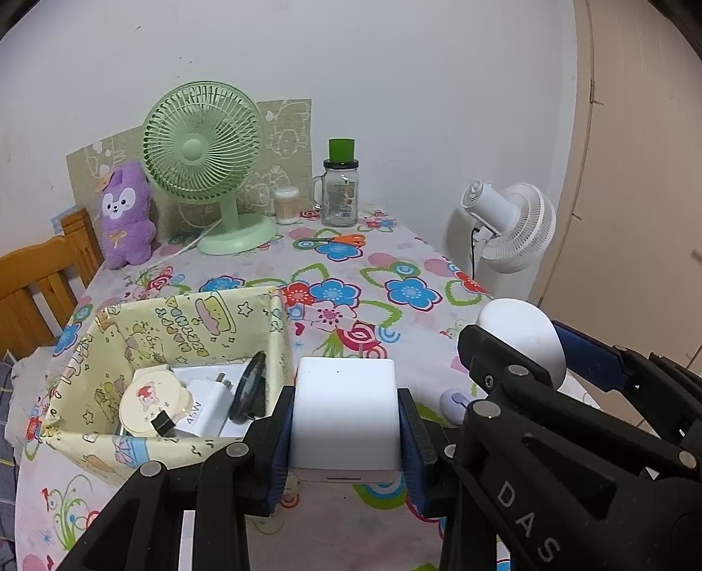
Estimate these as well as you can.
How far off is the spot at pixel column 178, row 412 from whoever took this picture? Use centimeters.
20.1 cm
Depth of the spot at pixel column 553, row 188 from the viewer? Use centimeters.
98.2 cm
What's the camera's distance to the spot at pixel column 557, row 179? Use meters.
0.967 m
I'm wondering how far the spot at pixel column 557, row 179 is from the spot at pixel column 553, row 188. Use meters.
0.044 m
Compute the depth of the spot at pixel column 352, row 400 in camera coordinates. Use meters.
0.099 m
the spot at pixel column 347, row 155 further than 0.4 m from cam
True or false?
True
